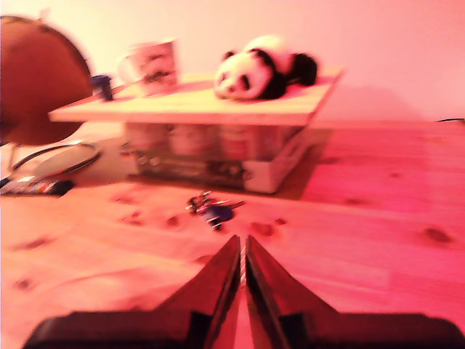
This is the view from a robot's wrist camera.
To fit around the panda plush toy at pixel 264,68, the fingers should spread 15.7 cm.
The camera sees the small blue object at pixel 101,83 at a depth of 58.7 cm.
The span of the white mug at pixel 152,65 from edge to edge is 10.6 cm.
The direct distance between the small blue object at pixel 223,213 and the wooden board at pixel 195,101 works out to 18.7 cm.
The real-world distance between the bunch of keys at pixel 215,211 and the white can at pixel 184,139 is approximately 14.3 cm.
